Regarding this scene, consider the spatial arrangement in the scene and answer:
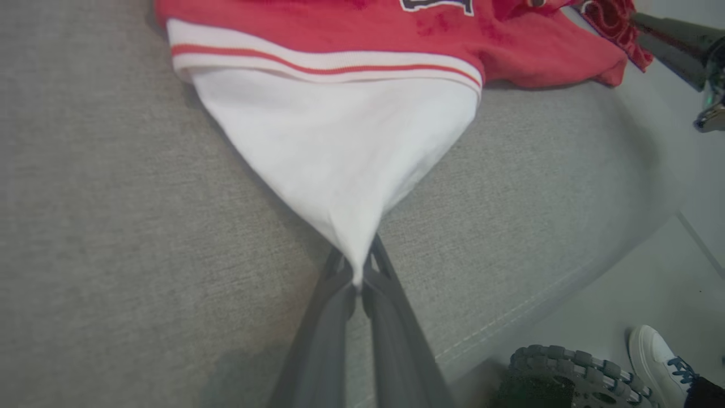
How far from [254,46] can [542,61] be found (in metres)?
0.209

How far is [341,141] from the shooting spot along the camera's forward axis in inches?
4.44

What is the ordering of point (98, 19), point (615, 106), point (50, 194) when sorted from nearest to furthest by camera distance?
point (50, 194) < point (98, 19) < point (615, 106)

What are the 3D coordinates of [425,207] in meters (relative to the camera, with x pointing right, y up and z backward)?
(0.031, -0.005, -0.139)

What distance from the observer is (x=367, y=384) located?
10.7 centimetres

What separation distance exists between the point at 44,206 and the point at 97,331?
0.041m

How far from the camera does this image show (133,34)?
11.3 cm

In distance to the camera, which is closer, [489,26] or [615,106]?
[489,26]

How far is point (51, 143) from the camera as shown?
0.087 meters

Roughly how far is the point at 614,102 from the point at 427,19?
266 millimetres

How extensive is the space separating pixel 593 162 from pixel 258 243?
0.262 meters

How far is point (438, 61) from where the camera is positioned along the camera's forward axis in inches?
5.61

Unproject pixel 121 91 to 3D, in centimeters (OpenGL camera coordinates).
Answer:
(-8.9, 4.0, -10.2)

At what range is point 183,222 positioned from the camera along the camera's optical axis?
95 mm

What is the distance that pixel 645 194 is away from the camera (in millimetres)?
249

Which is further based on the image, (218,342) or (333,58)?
(333,58)

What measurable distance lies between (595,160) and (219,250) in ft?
0.917

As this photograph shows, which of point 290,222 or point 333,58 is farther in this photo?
point 333,58

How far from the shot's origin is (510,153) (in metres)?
0.181

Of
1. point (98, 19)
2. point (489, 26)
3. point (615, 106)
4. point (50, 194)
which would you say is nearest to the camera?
point (50, 194)

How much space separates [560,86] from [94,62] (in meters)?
0.325

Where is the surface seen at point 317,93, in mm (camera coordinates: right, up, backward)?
(-19, 45, -121)

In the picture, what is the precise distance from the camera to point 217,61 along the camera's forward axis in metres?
0.100
